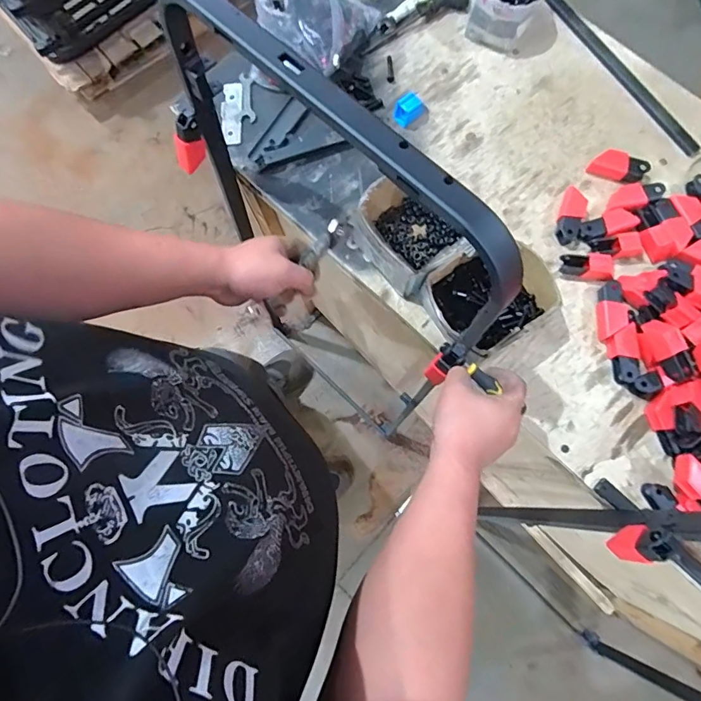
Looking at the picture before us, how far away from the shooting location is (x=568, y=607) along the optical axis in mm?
1361

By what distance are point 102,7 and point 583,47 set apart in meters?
1.57

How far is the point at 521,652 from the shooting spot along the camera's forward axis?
1.37 meters

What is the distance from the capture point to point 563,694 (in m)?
1.46

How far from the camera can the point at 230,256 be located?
471 millimetres

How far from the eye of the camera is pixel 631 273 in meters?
0.72

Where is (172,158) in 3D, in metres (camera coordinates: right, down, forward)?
(-0.644, -0.694, 1.665)

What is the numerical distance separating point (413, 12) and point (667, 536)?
899 mm

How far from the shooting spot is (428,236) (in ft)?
2.38

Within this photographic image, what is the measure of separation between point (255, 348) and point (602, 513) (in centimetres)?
109.9

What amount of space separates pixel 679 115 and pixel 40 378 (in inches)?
39.24

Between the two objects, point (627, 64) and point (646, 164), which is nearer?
point (646, 164)

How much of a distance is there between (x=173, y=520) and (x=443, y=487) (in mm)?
242

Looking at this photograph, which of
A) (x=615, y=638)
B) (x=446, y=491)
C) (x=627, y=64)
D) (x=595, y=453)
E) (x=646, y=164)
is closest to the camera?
(x=446, y=491)

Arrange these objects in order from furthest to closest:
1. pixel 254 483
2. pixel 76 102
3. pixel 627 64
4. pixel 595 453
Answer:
pixel 76 102 → pixel 627 64 → pixel 595 453 → pixel 254 483

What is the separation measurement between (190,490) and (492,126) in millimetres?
764

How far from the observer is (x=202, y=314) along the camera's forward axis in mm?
1476

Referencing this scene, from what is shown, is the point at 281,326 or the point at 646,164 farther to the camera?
the point at 281,326

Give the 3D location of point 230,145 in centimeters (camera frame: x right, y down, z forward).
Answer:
(-20.2, -34.7, 77.7)

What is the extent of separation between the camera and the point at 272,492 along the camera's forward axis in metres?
0.32

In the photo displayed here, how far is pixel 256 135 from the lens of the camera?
789 millimetres

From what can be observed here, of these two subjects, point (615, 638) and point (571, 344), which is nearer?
point (571, 344)

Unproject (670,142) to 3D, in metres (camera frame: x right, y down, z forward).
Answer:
(0.540, -0.352, 0.777)
